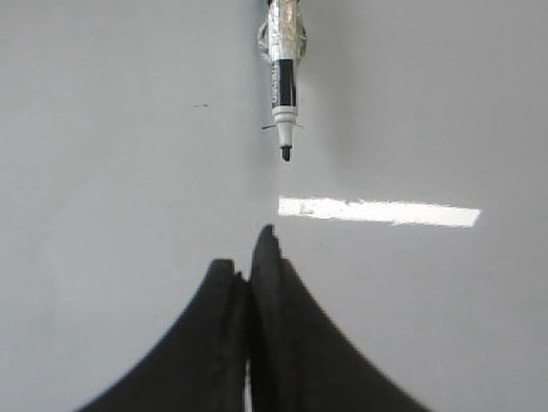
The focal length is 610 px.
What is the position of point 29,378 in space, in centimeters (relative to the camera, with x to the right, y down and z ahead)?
(-13.7, 9.6, 35.0)

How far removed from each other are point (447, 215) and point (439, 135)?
0.049 meters

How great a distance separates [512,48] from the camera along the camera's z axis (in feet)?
1.260

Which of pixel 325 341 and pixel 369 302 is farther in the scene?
pixel 369 302

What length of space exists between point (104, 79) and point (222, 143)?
3.24 inches

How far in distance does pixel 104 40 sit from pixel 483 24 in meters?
0.236

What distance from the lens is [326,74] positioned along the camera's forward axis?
0.377 metres

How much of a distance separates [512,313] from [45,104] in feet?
0.989

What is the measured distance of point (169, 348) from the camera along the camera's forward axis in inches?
3.47

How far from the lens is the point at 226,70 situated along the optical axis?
1.225 feet

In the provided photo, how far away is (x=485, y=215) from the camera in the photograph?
14.69 inches

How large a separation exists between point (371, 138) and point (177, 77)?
125 millimetres

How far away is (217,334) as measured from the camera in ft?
0.302

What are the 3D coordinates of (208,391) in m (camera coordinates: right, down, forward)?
(-0.008, 0.022, 0.075)

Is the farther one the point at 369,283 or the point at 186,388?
the point at 369,283

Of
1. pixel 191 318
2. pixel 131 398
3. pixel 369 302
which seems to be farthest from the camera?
pixel 369 302

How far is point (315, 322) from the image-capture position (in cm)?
9.7

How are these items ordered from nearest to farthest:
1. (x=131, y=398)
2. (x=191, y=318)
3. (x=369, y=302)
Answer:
(x=131, y=398), (x=191, y=318), (x=369, y=302)

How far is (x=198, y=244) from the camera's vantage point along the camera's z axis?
0.363 m

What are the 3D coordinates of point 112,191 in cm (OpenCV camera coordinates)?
(-9.6, -0.9, 36.3)

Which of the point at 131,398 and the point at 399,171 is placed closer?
the point at 131,398

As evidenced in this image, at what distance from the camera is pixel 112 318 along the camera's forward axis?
0.356 metres

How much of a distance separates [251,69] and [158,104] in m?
0.061
